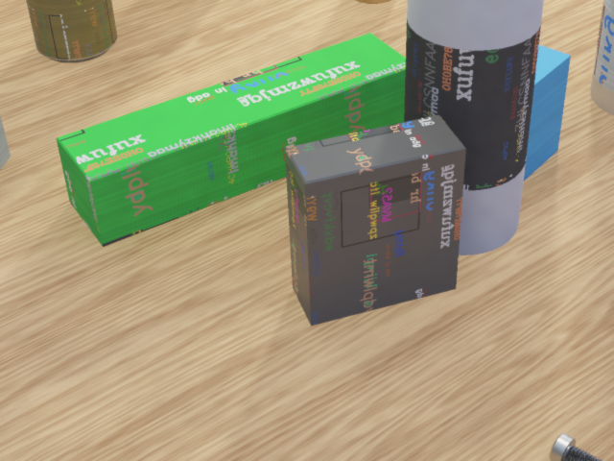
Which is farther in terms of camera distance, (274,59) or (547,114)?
(274,59)

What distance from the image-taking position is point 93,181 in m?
0.528

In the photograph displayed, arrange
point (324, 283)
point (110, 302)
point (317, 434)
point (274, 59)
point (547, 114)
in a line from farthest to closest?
point (274, 59) → point (547, 114) → point (110, 302) → point (324, 283) → point (317, 434)

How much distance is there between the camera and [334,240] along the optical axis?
18.70 inches

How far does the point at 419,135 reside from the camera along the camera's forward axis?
18.69 inches

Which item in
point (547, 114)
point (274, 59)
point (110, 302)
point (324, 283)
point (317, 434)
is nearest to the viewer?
point (317, 434)

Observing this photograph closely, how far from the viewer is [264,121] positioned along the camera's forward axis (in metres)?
0.565

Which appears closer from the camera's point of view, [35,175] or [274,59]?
[35,175]

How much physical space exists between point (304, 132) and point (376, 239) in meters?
0.120

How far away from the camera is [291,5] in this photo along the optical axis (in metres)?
0.752

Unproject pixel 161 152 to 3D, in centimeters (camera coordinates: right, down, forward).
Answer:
(-7.3, -3.9, 54.3)

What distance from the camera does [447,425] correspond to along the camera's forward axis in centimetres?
45.4

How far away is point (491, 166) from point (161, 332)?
0.563 ft

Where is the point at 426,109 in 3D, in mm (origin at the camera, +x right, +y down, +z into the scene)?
(55, -55, 496)

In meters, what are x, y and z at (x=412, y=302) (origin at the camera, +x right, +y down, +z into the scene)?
(0.050, 0.034, 0.514)

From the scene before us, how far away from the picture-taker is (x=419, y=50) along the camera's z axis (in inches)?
18.99

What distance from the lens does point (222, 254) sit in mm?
545

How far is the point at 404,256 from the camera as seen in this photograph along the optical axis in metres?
0.495

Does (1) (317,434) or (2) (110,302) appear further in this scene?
(2) (110,302)

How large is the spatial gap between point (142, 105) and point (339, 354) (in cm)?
24.3

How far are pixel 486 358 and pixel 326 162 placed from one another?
0.373 ft

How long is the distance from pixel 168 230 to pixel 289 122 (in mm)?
85

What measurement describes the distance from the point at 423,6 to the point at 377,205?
8.8cm
